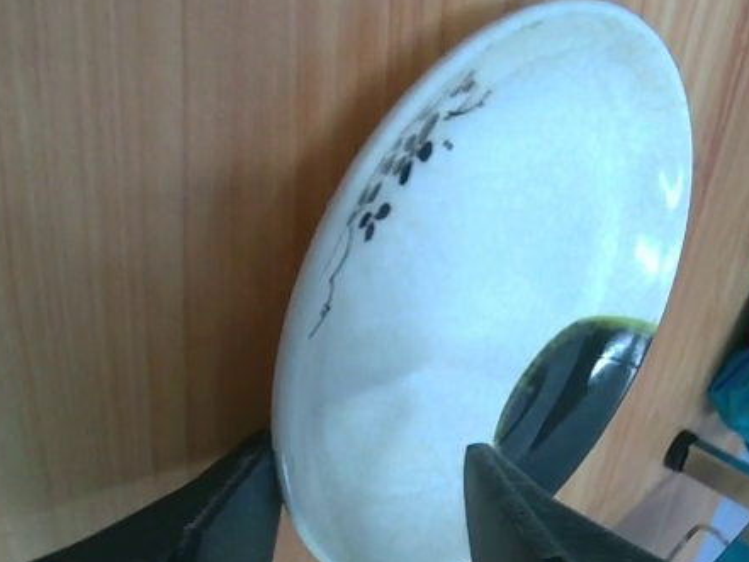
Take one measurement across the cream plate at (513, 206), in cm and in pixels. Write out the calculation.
Real size ≈ 13.8 cm
Opposite edges: (290, 514), (661, 41)
Size in pixels = √((661 - 290)² + (514 - 41)²) = 601 px
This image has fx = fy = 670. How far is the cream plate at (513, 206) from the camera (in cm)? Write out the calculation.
Depth = focal length · real size / size in pixels = 670 · 13.8 / 601 = 15.4 cm
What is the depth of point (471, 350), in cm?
17.2
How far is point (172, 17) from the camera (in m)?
0.100
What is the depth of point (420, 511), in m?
0.179
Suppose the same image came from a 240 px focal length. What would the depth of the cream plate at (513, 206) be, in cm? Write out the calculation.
Depth = focal length · real size / size in pixels = 240 · 13.8 / 601 = 5.5 cm
